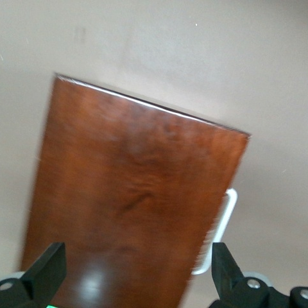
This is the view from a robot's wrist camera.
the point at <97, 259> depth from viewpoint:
0.36m.
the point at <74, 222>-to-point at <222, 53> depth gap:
0.14m.
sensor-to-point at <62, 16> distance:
0.48m.
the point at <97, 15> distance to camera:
0.48m.
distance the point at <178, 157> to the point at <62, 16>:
0.38m.
